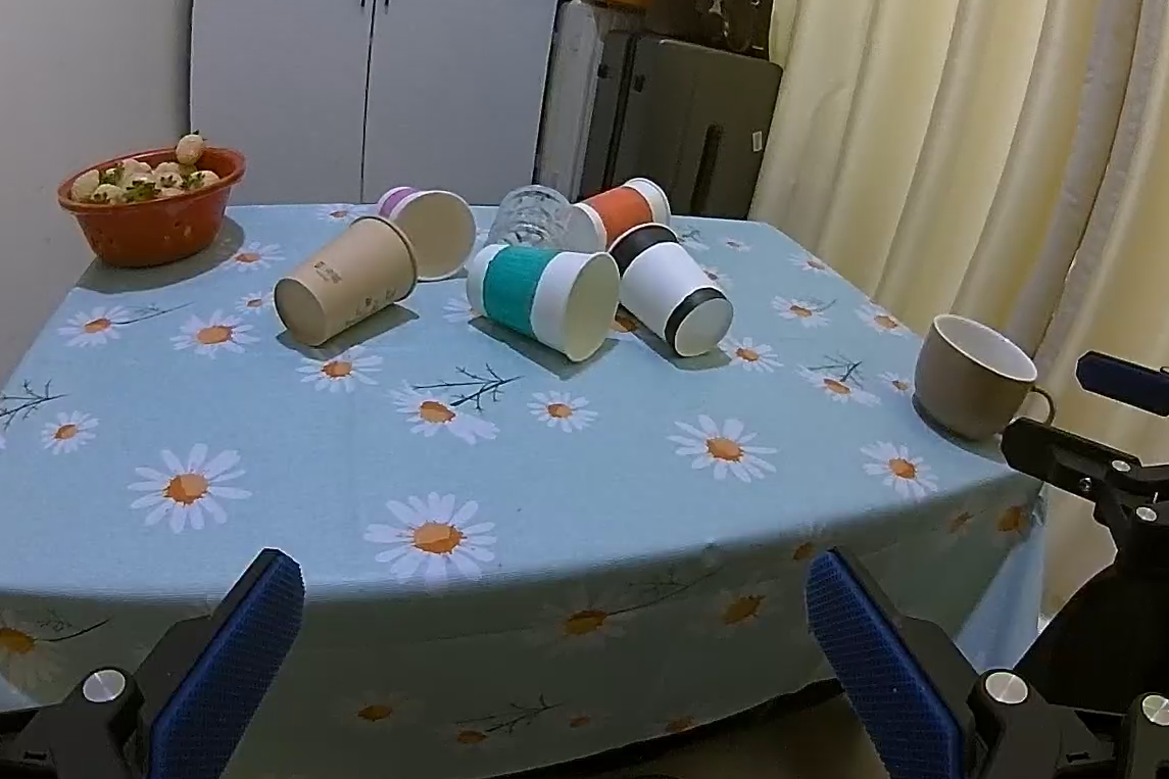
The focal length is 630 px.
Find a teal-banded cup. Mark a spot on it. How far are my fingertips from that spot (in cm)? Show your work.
Where the fingertips would meet: pixel (557, 545), depth ≈ 13.1 cm
Teal-banded cup: pixel (557, 298), depth ≈ 39.7 cm
Ahead = object depth − fingertip depth = 39.7 − 13.1 = 26.6 cm
Right of the fingertips ≈ 0.0 cm
Down from the fingertips ≈ -8.7 cm
Distance = √(ahead² + right² + down²) = √(26.6² + 0.0² + (-8.7)²) = 28.0 cm
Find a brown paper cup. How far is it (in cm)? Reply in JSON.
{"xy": [364, 270], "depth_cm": 40.1}
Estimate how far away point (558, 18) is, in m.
1.565
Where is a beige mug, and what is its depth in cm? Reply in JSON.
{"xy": [972, 381], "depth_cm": 39.1}
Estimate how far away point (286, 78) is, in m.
1.423
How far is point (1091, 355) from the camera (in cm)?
21.8
